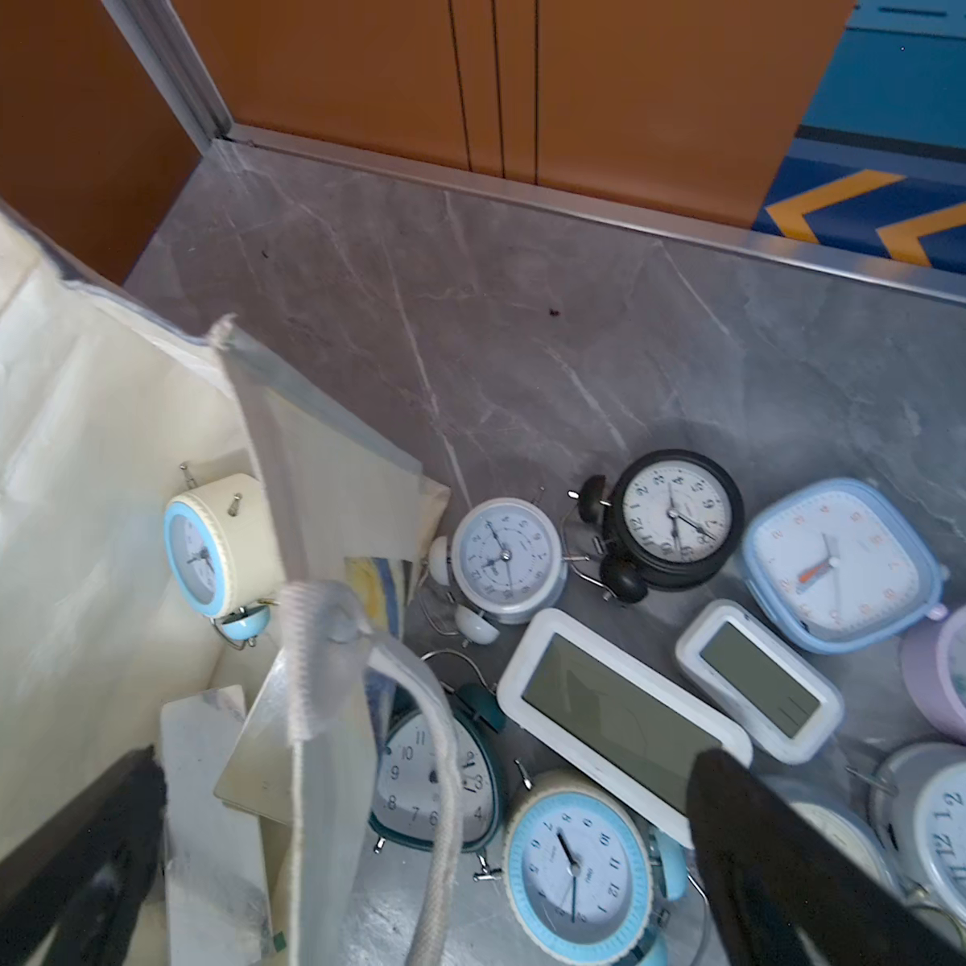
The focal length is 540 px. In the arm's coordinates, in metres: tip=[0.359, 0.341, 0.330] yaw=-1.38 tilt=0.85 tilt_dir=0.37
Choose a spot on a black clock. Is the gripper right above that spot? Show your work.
Black clock: at (676, 517)
Where the gripper would land: (515, 722)
Gap right in the image ~ 0.115 m
Gap up in the image ~ 0.119 m
Image right, in the arm's axes = (cos(yaw), sin(yaw)) = (cos(-1.38), sin(-1.38)) = (0.190, -0.982)
Image up, in the arm's axes = (-sin(yaw), cos(yaw)) = (0.982, 0.190)
Move = gap right * image right + gap up * image up = 0.115 * (0.190, -0.982) + 0.119 * (0.982, 0.190) = (0.139, -0.090) m
Goal = tip + move = (0.359, 0.341) + (0.139, -0.090) = (0.498, 0.251) m
Distance to move = sqrt(0.139**2 + (-0.090)**2) = 0.166 m
Lined up (within 0.02 m)? 0.166 >= 0.02, so no
